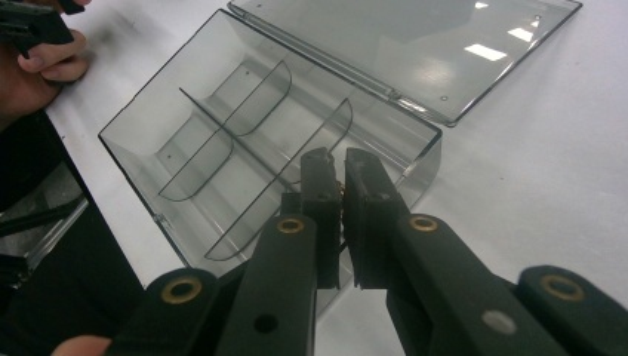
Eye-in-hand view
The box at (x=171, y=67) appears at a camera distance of 9in.
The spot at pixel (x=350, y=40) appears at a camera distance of 9in.
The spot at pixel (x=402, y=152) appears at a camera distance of 7in.
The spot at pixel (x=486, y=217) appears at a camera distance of 6in.
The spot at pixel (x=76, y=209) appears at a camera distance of 47in.
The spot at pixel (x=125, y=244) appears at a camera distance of 9in.
